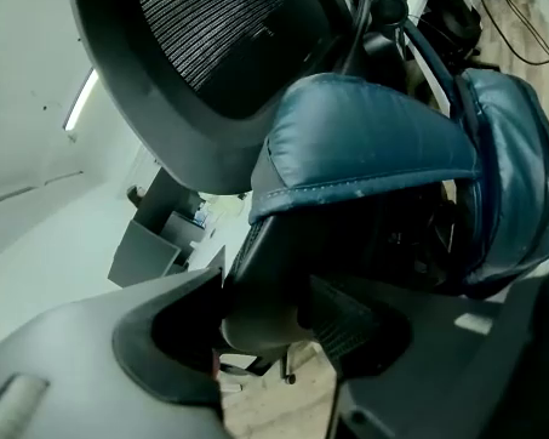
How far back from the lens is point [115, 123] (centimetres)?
227.0 centimetres
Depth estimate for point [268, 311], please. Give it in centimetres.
9.5 centimetres
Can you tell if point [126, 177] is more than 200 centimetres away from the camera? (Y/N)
Y
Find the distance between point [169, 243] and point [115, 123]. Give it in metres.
3.193 metres
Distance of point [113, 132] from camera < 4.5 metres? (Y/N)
Y
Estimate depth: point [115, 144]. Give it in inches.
96.2 inches
